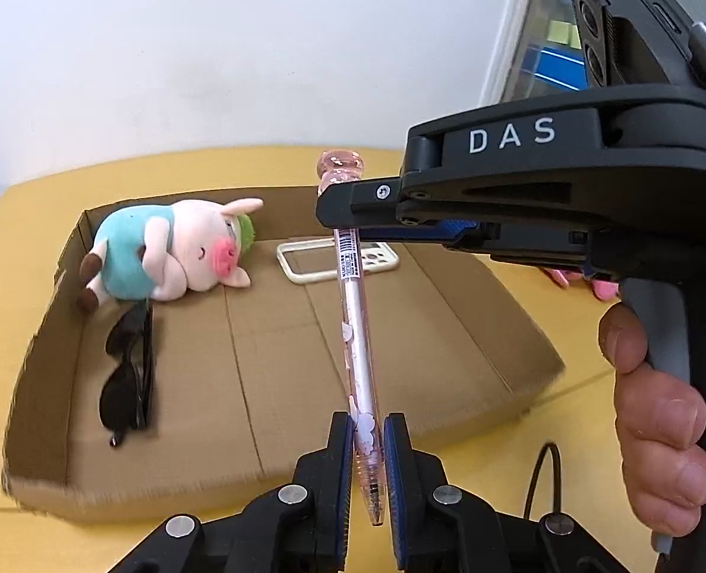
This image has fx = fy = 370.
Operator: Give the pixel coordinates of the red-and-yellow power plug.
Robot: I can't see the red-and-yellow power plug here.
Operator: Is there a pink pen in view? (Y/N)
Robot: Y
